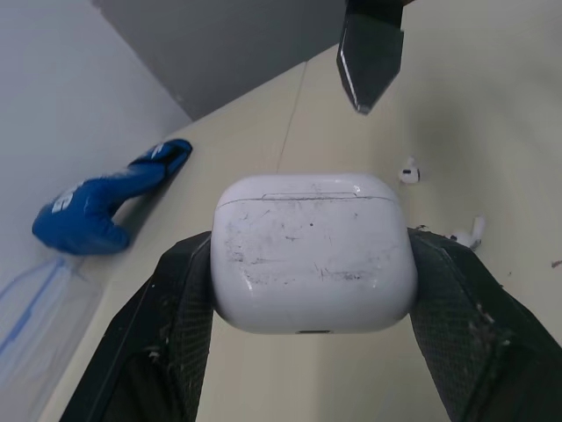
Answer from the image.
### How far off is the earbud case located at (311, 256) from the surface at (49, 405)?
Around 448 millimeters, point to point.

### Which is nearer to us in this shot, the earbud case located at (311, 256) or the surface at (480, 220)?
That's the earbud case located at (311, 256).

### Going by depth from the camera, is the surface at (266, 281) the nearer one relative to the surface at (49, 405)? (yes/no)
Yes.

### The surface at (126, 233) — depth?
Maybe 539 millimeters.

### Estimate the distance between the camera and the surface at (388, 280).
77 millimeters or so.

